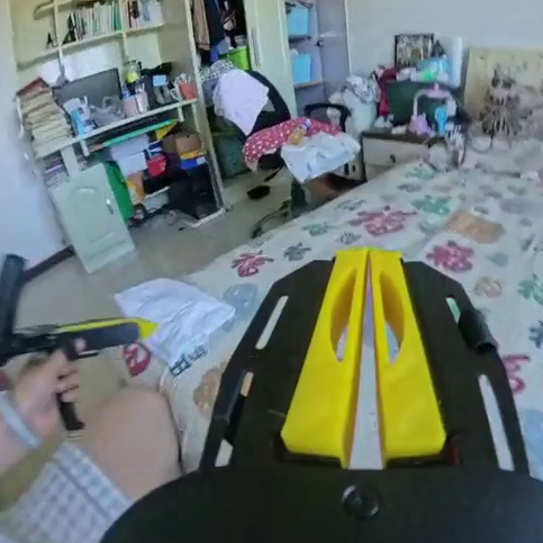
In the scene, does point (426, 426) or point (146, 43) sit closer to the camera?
point (426, 426)

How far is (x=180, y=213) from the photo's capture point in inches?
106.07

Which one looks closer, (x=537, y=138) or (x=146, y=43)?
(x=537, y=138)

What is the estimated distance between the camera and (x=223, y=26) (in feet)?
6.720

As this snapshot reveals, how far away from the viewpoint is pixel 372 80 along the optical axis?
1888 millimetres

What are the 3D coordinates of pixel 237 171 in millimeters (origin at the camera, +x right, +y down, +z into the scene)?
(-323, -864, 2731)

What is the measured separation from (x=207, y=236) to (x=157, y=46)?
5.628ft

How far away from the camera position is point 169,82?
2201mm

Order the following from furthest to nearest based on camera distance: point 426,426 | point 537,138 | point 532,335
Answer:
point 537,138 → point 532,335 → point 426,426

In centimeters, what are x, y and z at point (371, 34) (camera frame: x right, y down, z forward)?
(67.3, -192.9, 202.9)

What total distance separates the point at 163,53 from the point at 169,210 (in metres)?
1.345

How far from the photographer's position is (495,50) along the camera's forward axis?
132.7 cm

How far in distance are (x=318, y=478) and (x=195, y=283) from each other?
873 mm

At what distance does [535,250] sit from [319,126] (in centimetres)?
147.8

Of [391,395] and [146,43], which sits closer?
[391,395]

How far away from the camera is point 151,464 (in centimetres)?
45.5

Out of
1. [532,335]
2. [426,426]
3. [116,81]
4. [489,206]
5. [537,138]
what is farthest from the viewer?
[116,81]

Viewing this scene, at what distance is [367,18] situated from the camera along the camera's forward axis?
1.983 metres

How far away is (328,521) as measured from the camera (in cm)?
4.3

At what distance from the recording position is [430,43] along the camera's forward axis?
1.669 meters

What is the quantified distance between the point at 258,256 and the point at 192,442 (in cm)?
57.7

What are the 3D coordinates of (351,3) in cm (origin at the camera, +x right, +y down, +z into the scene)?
(49.1, -223.5, 201.5)

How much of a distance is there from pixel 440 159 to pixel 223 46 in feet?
6.379
